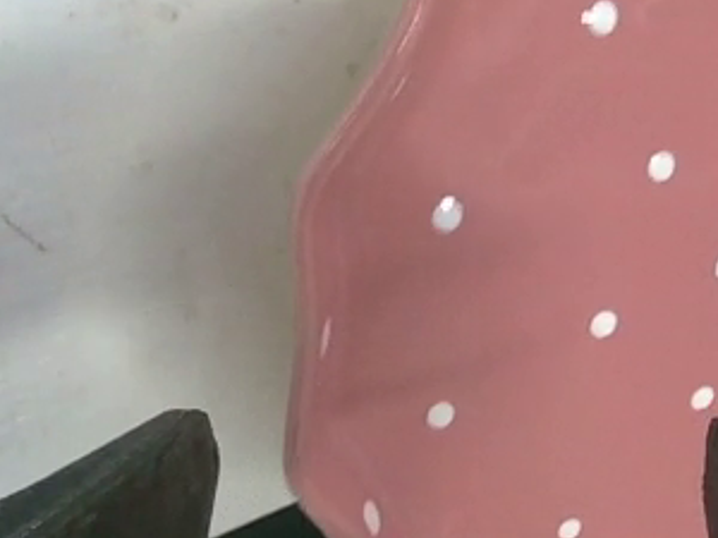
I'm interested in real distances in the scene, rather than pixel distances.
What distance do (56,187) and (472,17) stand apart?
0.104 metres

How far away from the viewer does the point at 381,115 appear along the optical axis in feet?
0.565

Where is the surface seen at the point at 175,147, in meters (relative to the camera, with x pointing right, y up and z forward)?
(-0.040, 0.027, 0.243)

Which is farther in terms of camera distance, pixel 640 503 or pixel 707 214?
pixel 640 503

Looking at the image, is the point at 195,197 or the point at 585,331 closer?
the point at 585,331

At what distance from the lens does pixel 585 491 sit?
0.227 m

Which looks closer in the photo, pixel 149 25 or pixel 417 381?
pixel 417 381

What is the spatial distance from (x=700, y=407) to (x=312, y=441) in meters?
0.094

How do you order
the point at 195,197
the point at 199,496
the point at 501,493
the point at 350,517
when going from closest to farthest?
1. the point at 199,496
2. the point at 350,517
3. the point at 501,493
4. the point at 195,197

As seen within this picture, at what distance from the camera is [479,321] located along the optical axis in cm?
20.3

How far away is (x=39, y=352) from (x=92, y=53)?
0.215ft

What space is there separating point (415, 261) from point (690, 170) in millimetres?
63

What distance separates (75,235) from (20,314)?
2.0 centimetres

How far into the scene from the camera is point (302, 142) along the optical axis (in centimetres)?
25.9

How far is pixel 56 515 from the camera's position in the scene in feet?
0.342

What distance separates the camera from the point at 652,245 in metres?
0.211

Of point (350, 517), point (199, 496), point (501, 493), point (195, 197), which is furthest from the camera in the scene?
point (195, 197)

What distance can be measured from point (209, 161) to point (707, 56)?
0.377 feet

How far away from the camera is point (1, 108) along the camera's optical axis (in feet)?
0.731

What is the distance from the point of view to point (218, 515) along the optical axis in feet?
0.873

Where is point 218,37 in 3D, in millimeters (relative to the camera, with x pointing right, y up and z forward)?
(-31, 52, 243)

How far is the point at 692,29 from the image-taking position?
19.4 cm

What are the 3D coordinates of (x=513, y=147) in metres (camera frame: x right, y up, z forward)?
(0.029, 0.022, 0.191)
